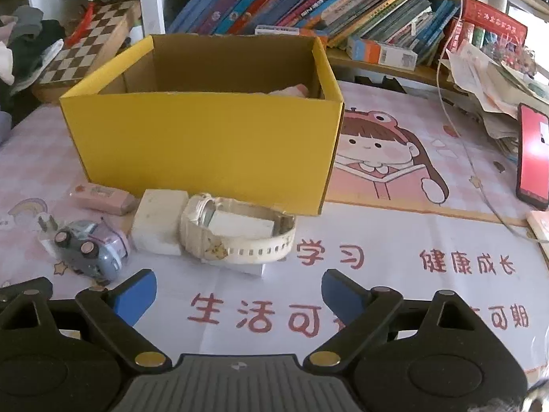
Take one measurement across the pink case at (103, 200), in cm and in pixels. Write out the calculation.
True span ≈ 2.6 cm
Edges: (101, 212), (106, 186)
Span in the image = sqrt((106 - 101)^2 + (212 - 186)^2) = 26 px
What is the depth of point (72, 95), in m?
0.230
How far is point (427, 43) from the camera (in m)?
0.476
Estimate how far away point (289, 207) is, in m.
0.268
